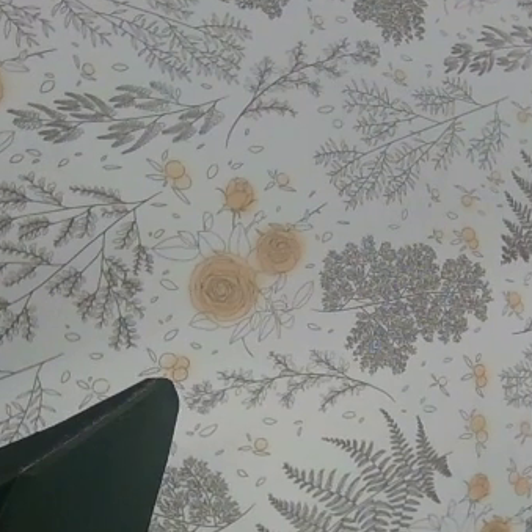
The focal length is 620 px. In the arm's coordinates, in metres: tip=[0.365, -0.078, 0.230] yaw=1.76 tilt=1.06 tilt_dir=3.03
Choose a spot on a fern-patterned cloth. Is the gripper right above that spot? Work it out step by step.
Fern-patterned cloth: at (366, 189)
Where the gripper would land: (175, 389)
Error right in the picture ~ 0.115 m
Error up in the picture ~ 0.130 m
Picture right, in the arm's axes = (cos(yaw), sin(yaw)) = (cos(1.76), sin(1.76)) = (-0.188, 0.982)
Picture up, in the arm's axes = (-sin(yaw), cos(yaw)) = (-0.982, -0.188)
Move = error right * picture right + error up * picture up = 0.115 * (-0.188, 0.982) + 0.130 * (-0.982, -0.188) = (-0.149, 0.088) m
New position = tip + move = (0.365, -0.078) + (-0.149, 0.088) = (0.216, 0.010) m
Distance to move = sqrt((-0.149)**2 + 0.088**2) = 0.173 m
Lined up (within 0.02 m)? 0.173 >= 0.02, so no
